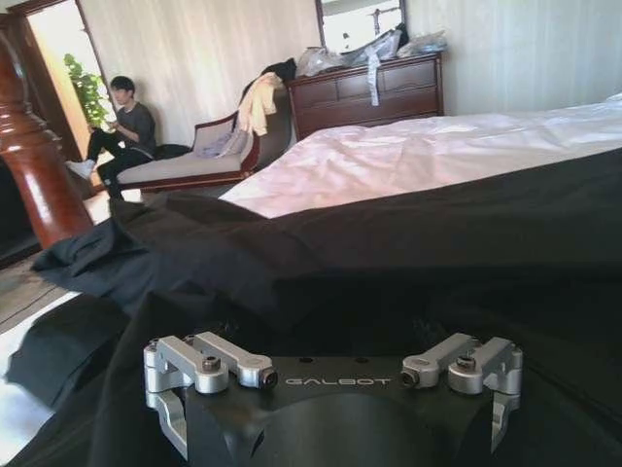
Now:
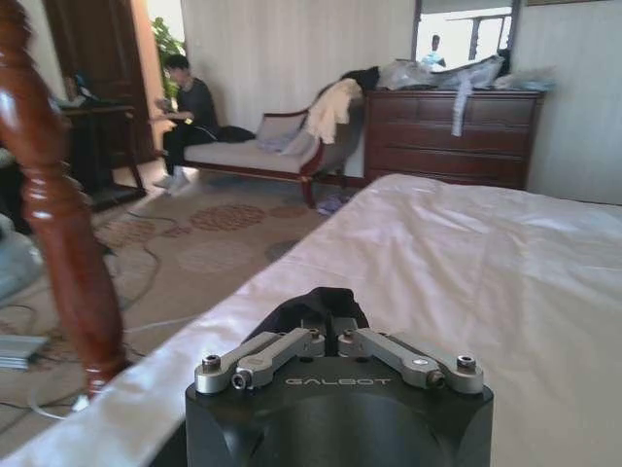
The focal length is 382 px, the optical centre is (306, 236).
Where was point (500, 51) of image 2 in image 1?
[396, 26]
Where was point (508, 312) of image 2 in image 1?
[423, 169]
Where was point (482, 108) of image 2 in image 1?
[392, 76]
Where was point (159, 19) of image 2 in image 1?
[69, 57]
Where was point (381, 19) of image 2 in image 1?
[287, 17]
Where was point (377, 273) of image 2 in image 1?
[317, 176]
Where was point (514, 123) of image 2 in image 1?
[422, 84]
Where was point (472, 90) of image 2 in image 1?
[380, 62]
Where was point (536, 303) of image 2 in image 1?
[444, 161]
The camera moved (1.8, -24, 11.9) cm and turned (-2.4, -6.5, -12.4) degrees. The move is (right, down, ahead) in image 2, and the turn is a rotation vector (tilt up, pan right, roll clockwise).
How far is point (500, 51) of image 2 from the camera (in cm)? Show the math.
Same point in image 1: (396, 26)
Lens distortion: small
Without the rotation = (396, 26) rotated by (2.4, 6.5, 12.4) degrees = (494, 26)
Shift in y = 26 - 51 = -25 px
Pixels from centre = 26 - 236 = -210 px
Depth = (focal length * move down - pixels from centre * move ahead) / shift = (382 * (-24) - (-210) * 11.9) / (-25) = (-9168 - (-2499)) / (-25) = -6669 / (-25) = 266.8 cm
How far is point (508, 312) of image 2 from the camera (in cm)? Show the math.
Same point in image 1: (423, 169)
Lens distortion: small
Without the rotation = (423, 169) rotated by (2.4, 6.5, 12.4) degrees = (487, 182)
Shift in y = 182 - 312 = -130 px
Pixels from centre = 182 - 236 = -54 px
Depth = (focal length * move down - pixels from centre * move ahead) / shift = (382 * (-24) - (-54) * 11.9) / (-130) = (-9168 - (-642.6)) / (-130) = -8525.4 / (-130) = 65.6 cm
